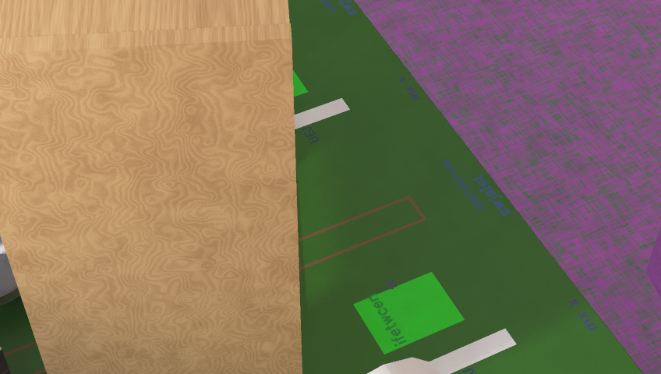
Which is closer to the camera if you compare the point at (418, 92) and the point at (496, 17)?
The point at (418, 92).

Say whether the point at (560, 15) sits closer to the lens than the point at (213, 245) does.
No.

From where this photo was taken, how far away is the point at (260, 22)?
About 0.73 m.

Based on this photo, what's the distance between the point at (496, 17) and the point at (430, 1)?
About 0.16 m.

